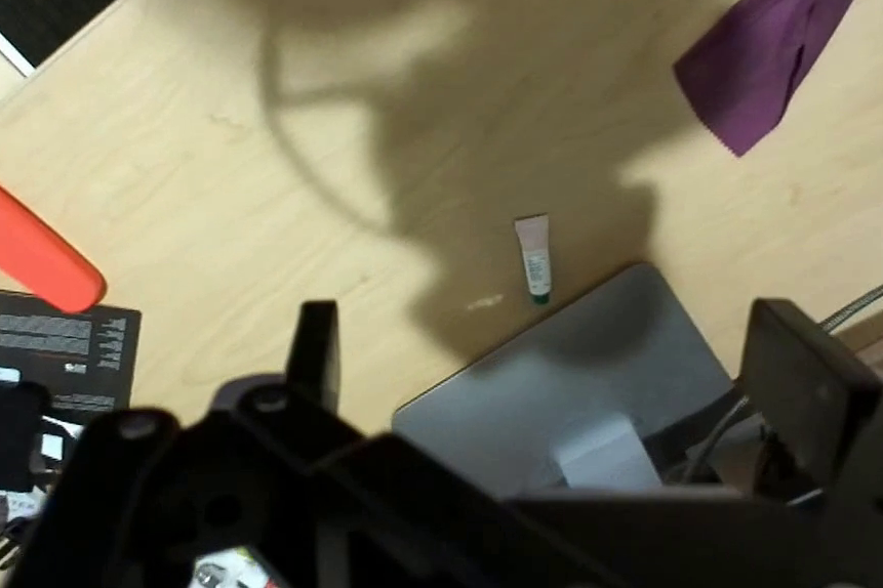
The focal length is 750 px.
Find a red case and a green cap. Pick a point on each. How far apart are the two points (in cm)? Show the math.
Red case: pixel (23, 243), depth: about 48.1 cm
Green cap: pixel (540, 298), depth: about 56.1 cm
Offset across the image: about 34.8 cm
Depth offset = 56.1 - 48.1 = 8.0 cm
Total distance = sqrt(offset across the image^2 + depth offset^2) = sqrt(34.8^2 + 8.0^2) = 35.7 cm
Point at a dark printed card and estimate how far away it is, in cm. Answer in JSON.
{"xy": [52, 340], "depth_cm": 53.2}
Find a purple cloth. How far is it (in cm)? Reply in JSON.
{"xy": [769, 49], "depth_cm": 47.6}
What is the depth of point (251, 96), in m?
0.465
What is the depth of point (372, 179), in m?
0.502
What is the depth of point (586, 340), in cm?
58.1
